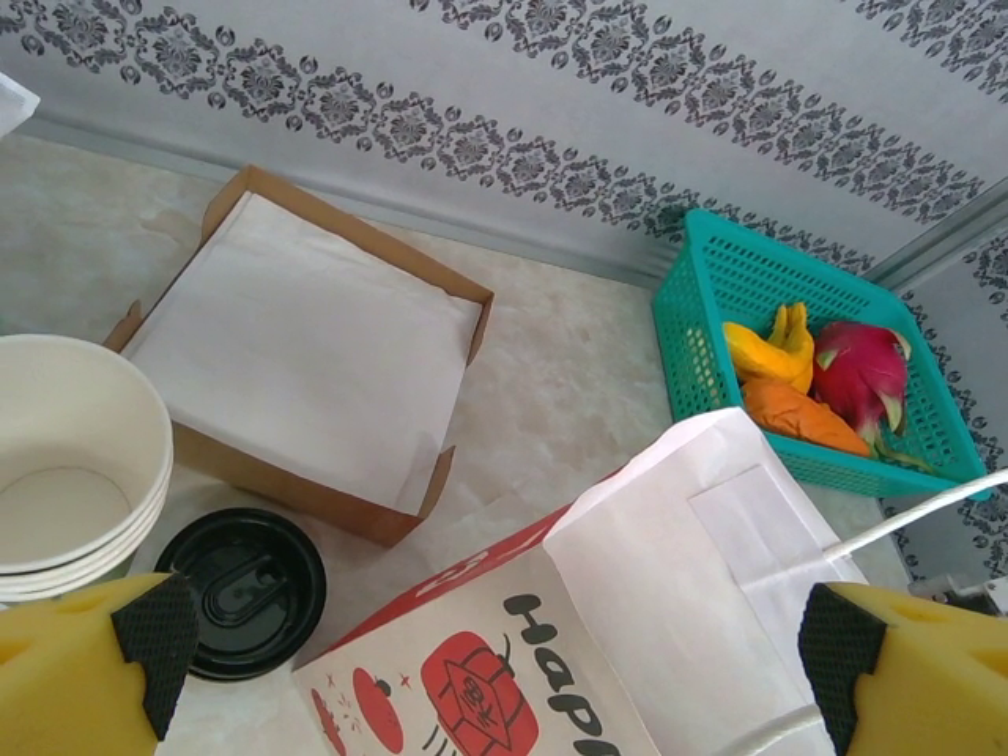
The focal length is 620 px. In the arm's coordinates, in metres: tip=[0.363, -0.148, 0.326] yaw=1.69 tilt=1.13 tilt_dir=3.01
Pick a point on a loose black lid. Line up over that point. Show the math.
Loose black lid: at (241, 591)
Going straight down, the gripper lands at: (213, 748)
Offset right in the picture ≈ -0.006 m, after correcting for the viewing angle (in raw pixels, the point is right of the landing spot)
Offset up in the picture ≈ 0.076 m
Picture right, in the arm's axes = (cos(yaw), sin(yaw)) = (cos(1.69), sin(1.69)) = (-0.119, 0.993)
Picture up, in the arm's axes = (-sin(yaw), cos(yaw)) = (-0.993, -0.119)
Move = offset right · picture right + offset up · picture up = -0.006 · (-0.119, 0.993) + 0.076 · (-0.993, -0.119) = (-0.075, -0.015) m
Goal = tip + move = (0.363, -0.148) + (-0.075, -0.015) = (0.288, -0.163) m
Length of the move = √((-0.075)² + (-0.015)²) = 0.076 m
Already lined up (within 0.02 m)? 0.076 ≥ 0.02, so no
